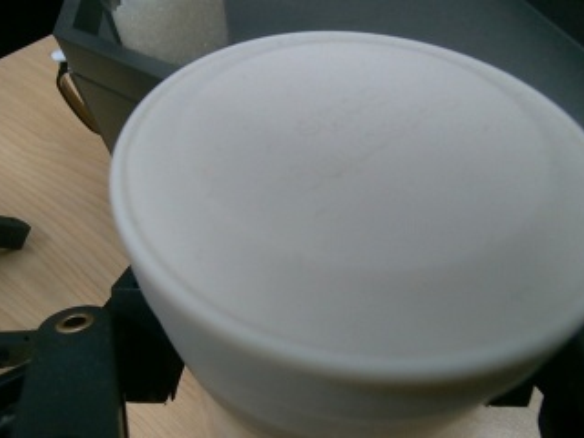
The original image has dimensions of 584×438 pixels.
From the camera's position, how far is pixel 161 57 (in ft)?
0.56

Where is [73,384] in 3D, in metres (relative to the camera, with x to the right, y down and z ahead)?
(-0.034, 0.026, 0.060)

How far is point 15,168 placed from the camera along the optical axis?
30.9cm

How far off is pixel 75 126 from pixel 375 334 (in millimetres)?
366

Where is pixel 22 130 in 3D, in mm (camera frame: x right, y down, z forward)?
(-238, -78, 339)

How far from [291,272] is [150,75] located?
0.12m

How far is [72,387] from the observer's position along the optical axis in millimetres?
59

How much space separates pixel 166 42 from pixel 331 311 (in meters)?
0.15

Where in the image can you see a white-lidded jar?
(367, 227)

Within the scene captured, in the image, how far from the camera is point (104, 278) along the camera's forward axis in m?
0.24

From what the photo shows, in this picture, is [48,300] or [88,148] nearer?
[48,300]

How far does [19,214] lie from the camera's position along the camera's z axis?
278 mm

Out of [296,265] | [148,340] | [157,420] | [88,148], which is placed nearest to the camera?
[296,265]

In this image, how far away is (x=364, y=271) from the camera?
5.6 cm

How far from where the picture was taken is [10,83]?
0.39 metres

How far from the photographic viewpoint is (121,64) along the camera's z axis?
0.16 metres

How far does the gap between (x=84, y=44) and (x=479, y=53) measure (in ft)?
0.60

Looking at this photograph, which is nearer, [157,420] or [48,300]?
[157,420]
